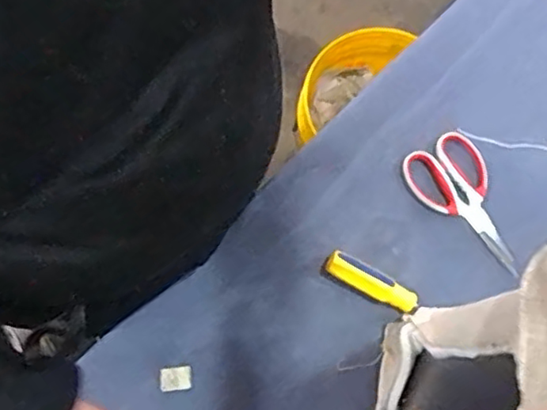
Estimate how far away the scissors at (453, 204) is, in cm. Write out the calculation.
Opposite edges: (437, 139), (517, 278)
Real size across the line of sight ≈ 20.1 cm
Size in pixels = √((517 - 437)² + (278 - 139)²) = 160 px
Focal length ≈ 620 px
Distance from the camera = focal length · real size / size in pixels = 620 · 20.1 / 160 = 77.9 cm
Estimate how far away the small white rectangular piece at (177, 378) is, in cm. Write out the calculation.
Opposite edges: (159, 378), (192, 378)
Real size across the line of sight ≈ 3.8 cm
Size in pixels = 192 - 159 = 33 px
Distance from the camera = focal length · real size / size in pixels = 620 · 3.8 / 33 = 71.4 cm
